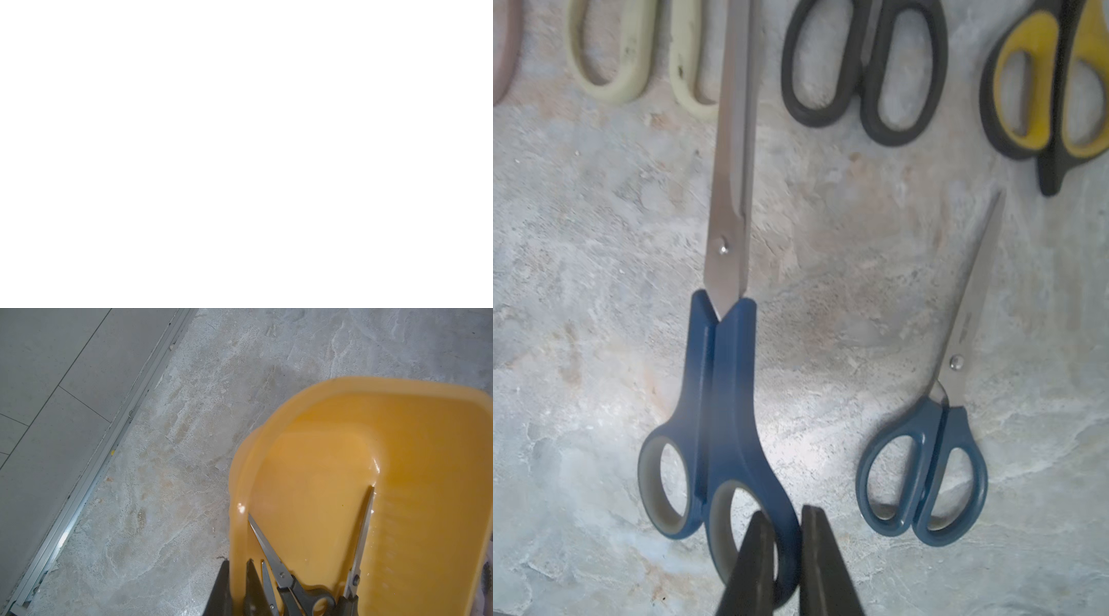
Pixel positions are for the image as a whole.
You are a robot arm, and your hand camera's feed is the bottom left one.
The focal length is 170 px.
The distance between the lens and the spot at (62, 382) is 22.8 centimetres.
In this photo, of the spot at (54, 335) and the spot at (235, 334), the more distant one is the spot at (235, 334).
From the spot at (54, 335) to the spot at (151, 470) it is 18.7 centimetres.
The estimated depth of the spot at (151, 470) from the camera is 23.4 centimetres.
